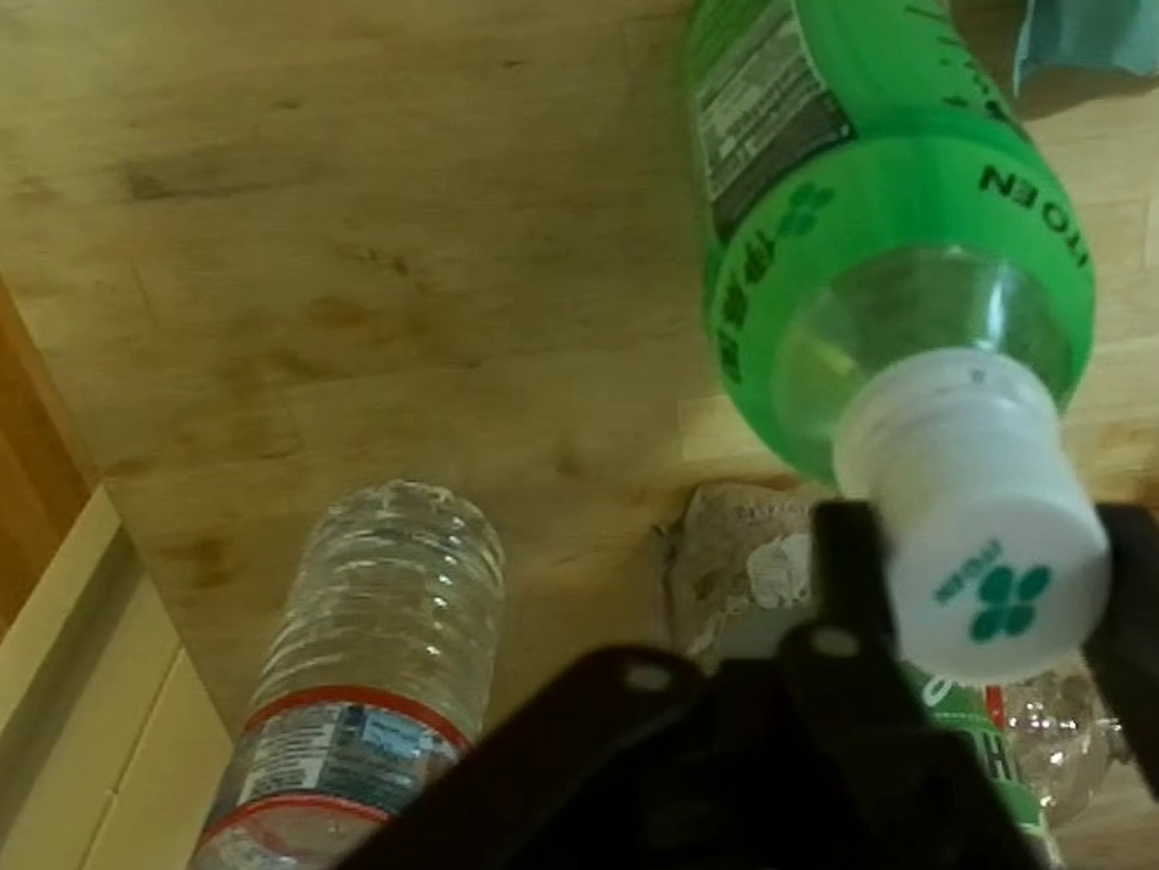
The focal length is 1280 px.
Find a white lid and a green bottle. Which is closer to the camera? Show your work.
White lid: pixel (946, 437), depth ≈ 16.1 cm
Green bottle: pixel (899, 292), depth ≈ 18.4 cm
Depths: 16.1 < 18.4
Closer: white lid
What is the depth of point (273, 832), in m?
0.294
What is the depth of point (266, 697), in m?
0.327
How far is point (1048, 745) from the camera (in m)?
0.434
